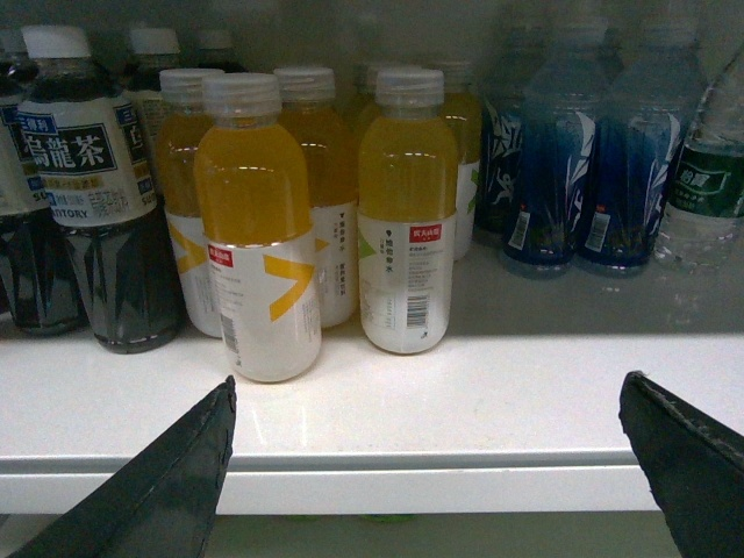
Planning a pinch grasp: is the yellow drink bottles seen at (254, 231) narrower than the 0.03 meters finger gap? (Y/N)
N

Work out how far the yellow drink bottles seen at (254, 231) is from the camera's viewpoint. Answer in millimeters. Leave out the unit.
256

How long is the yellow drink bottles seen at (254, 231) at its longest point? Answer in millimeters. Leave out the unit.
185

